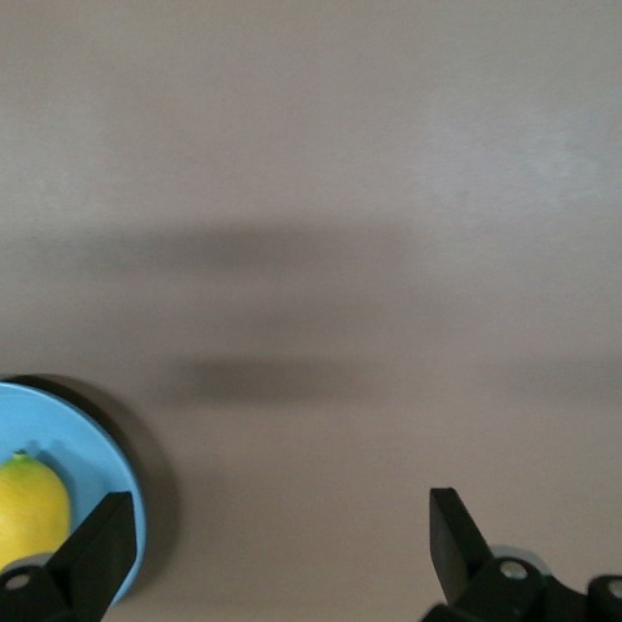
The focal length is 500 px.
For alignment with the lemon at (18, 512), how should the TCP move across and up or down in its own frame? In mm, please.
184 millimeters left; 90 millimeters down

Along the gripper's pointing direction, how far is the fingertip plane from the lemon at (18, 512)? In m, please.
Around 0.16 meters

